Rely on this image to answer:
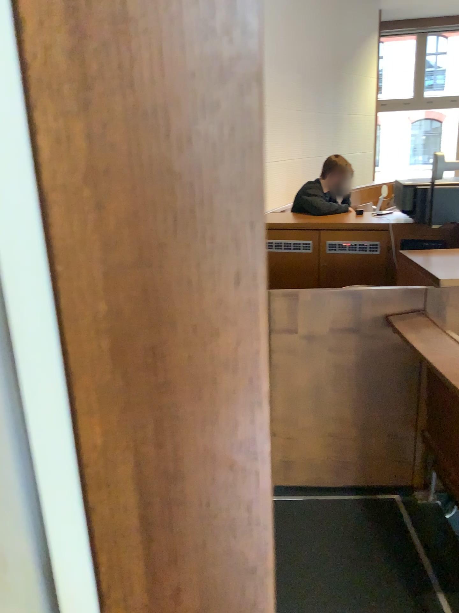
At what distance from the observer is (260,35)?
25 centimetres

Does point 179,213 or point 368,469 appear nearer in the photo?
point 179,213

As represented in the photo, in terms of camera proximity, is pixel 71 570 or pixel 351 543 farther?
pixel 351 543

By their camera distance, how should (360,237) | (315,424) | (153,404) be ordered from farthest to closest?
1. (360,237)
2. (315,424)
3. (153,404)

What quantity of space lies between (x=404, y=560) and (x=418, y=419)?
51 centimetres

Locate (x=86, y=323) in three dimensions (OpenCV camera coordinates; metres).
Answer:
(-0.07, 0.01, 0.27)

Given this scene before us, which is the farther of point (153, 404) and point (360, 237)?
point (360, 237)

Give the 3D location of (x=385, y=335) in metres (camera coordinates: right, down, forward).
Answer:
(0.59, 0.13, 1.92)

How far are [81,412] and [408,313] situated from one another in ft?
5.69

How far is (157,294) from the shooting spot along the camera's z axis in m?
0.27

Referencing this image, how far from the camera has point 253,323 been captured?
0.92 feet

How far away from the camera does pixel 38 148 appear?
0.25 m

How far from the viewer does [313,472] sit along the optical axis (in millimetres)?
2107

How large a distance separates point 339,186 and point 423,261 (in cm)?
179

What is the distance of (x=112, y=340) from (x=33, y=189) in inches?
3.4

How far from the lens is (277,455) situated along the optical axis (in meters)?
2.11

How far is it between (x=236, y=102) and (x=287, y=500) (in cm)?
205

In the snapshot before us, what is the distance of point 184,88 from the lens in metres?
0.24

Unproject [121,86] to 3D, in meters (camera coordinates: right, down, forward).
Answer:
(-0.05, -0.10, 0.23)

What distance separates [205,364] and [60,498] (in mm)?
132

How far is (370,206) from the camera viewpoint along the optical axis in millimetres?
3469

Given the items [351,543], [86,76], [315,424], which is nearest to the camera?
[86,76]

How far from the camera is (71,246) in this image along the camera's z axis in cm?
25
